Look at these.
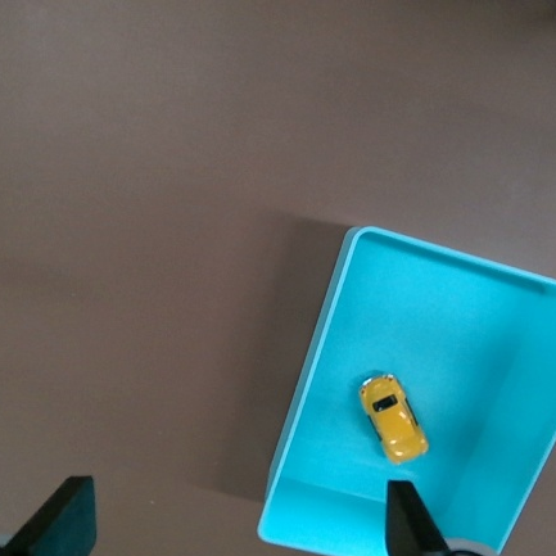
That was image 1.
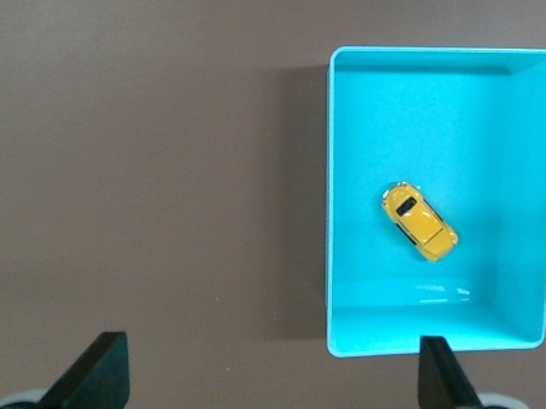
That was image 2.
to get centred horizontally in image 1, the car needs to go left.
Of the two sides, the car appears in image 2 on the right.
